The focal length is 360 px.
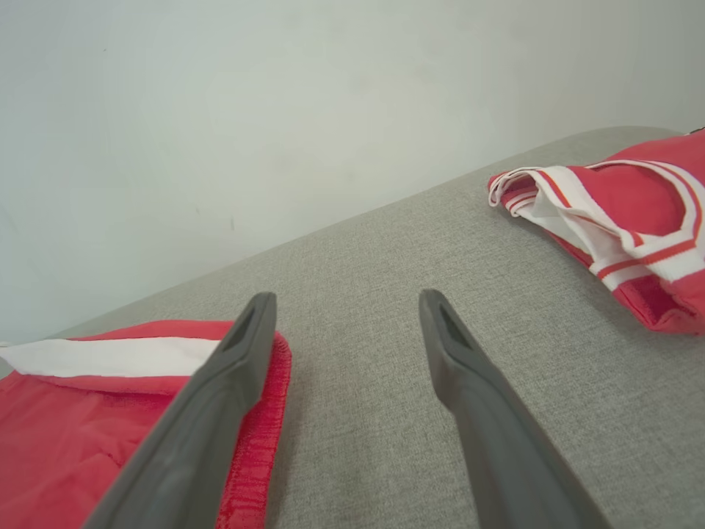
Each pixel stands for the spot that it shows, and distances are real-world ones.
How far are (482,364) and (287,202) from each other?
49.2 cm

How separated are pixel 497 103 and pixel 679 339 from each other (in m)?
0.442

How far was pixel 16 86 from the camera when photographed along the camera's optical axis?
0.448 metres

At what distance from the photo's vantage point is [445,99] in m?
0.500

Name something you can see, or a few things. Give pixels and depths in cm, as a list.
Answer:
- pale wall (183,110): 48.0 cm

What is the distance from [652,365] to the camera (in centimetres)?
14.4

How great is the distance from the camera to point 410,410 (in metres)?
0.162

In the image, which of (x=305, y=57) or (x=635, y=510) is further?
(x=305, y=57)

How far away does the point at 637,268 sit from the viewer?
15.4 cm

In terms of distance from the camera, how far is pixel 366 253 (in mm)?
299

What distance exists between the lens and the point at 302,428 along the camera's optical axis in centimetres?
17.1

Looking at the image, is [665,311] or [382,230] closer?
[665,311]

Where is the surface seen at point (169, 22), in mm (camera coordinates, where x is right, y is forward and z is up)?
(-212, 438, 281)

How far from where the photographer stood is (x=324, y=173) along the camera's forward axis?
528 mm

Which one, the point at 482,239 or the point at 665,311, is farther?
the point at 482,239

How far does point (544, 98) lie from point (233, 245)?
0.493 metres

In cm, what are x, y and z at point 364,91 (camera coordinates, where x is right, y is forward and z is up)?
(1.6, 48.8, 22.5)

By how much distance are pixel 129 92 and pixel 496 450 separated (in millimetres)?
560
